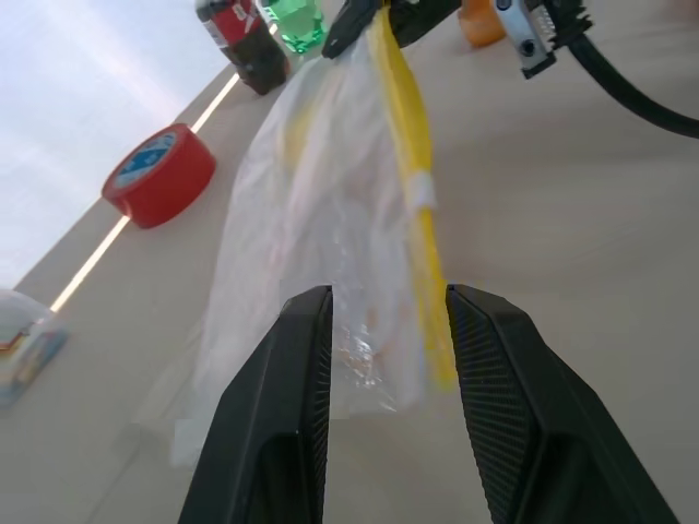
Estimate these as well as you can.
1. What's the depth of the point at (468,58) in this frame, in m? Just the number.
0.338
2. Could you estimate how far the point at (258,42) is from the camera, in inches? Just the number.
19.2
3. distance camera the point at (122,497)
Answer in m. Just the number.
0.219
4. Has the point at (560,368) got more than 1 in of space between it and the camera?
Yes
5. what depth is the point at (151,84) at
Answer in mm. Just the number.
781
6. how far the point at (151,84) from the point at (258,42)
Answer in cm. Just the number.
39.8
